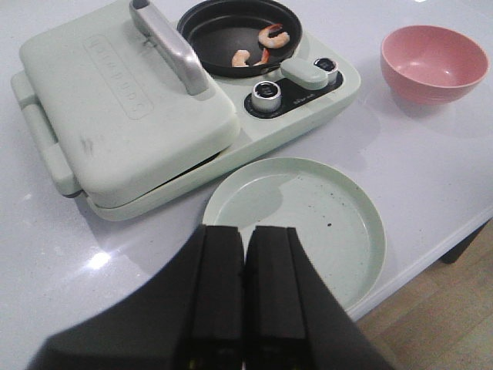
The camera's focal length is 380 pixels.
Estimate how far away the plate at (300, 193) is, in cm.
38.9
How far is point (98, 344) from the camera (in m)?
0.062
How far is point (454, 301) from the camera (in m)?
1.144
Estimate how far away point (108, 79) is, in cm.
39.7
